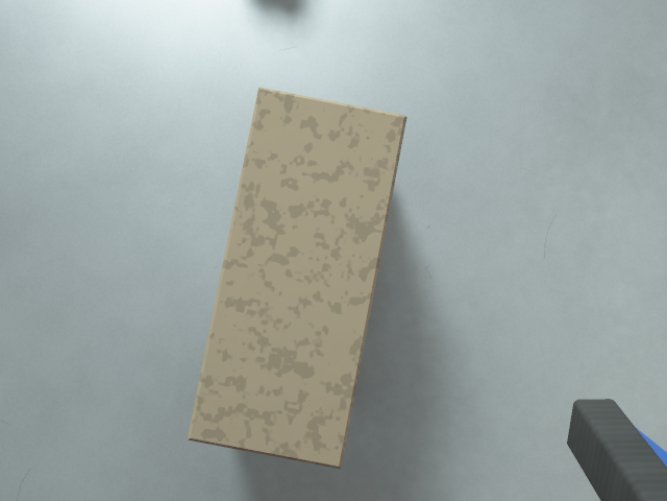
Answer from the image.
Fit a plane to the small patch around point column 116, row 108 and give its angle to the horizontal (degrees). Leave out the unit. 0
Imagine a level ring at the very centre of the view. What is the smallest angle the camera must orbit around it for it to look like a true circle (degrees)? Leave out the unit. 4
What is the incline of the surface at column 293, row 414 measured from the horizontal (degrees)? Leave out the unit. 0
